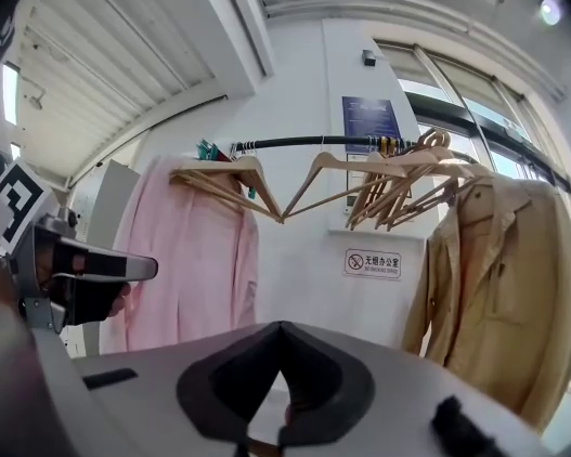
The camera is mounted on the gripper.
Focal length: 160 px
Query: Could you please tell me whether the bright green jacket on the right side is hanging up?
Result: The jacket on the right is hanging up, but it is tan rather than bright green.
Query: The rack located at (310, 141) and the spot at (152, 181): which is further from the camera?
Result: The rack located at (310, 141).
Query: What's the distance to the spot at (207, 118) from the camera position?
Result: Around 1.12 m.
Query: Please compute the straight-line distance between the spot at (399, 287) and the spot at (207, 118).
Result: Around 1.67 m.
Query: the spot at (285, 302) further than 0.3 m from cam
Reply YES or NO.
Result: YES.
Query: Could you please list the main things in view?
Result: A pink garment, a tan jacket, wooden hangers on a dark rail, a wall sign, a blue poster, windows and parts of a gripper are in view.
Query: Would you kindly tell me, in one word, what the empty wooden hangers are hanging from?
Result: Rail
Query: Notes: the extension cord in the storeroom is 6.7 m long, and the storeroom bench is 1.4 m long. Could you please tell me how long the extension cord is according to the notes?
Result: It is 6.7 m long.
